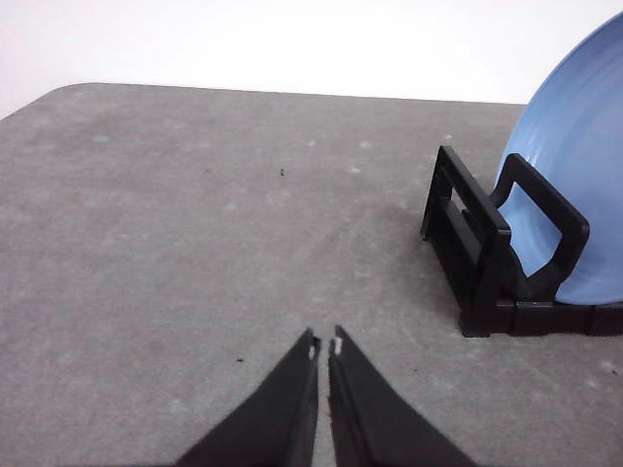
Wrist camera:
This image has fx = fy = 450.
What's the distance from my viewpoint to the spot at (484, 35)?
about 645 mm
Could you estimate how far the spot at (275, 348) is from the camera?
about 267 mm
Q: distance between the spot at (240, 158) and the spot at (35, 191)?
about 193 mm
Give me the depth of the spot at (420, 115).
about 630 mm
I'd like the distance from the camera to the spot at (35, 191).
about 414 mm
How far does the spot at (259, 291) lie from the point of view of this shot?
about 309 mm
